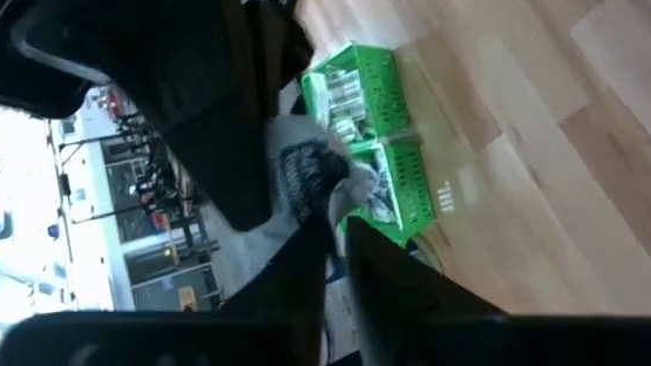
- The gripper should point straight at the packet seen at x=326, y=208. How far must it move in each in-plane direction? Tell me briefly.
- It needs 5 mm to the left and 9 mm up.
